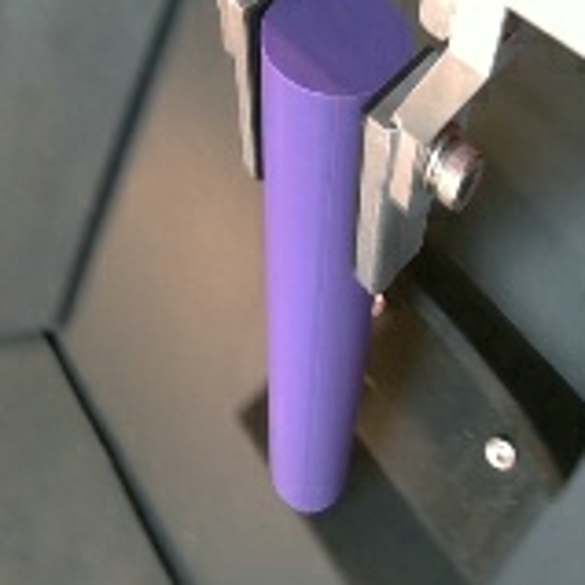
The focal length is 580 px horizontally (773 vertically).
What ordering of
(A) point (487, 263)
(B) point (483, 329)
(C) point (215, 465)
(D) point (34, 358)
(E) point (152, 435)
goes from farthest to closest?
(D) point (34, 358)
(E) point (152, 435)
(C) point (215, 465)
(A) point (487, 263)
(B) point (483, 329)

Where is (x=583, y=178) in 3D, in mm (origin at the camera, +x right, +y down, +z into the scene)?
(114, -33, 222)

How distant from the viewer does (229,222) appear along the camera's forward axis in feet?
1.081

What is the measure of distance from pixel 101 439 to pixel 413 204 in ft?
1.120

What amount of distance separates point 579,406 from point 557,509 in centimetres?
3.7

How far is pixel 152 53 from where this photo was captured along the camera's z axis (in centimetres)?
36.1

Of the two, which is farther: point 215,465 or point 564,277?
point 215,465

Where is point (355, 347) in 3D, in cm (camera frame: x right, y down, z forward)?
(1.9, 1.2, 17.0)

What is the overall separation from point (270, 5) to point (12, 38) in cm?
28.1

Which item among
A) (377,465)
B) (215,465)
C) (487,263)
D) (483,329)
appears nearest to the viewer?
(483,329)

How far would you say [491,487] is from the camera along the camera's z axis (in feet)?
0.784

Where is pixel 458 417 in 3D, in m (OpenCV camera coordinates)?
(0.072, 0.041, 0.246)

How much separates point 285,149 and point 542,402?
121 mm

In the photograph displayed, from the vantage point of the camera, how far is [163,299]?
0.364m

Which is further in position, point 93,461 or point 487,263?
point 93,461

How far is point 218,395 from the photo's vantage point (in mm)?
339

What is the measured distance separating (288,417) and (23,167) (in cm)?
27.2

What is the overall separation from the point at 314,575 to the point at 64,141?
10.03 inches

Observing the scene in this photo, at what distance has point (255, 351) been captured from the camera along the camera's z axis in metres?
0.321

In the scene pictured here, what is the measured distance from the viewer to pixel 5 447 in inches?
15.72

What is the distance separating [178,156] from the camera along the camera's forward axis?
0.352 m

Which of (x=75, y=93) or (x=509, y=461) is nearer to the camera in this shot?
(x=509, y=461)

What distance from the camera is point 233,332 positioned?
0.330m
